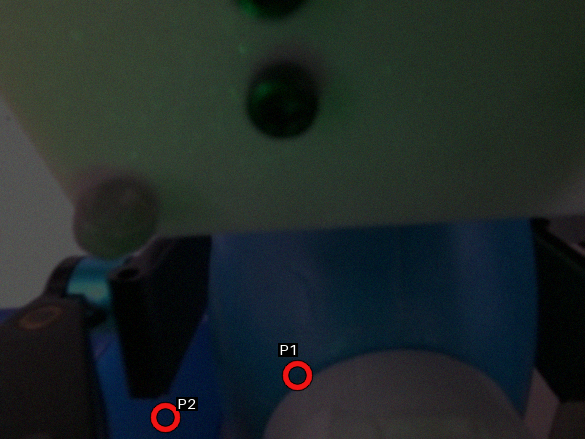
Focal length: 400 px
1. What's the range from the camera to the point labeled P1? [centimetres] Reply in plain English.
The z-distance from the camera to the point labeled P1 is 6.2cm.
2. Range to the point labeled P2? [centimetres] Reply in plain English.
The point labeled P2 is at a depth of 21.8cm.
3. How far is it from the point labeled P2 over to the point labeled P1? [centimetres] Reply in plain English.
A straight line from the point labeled P2 to the point labeled P1 would be 19.1cm long.
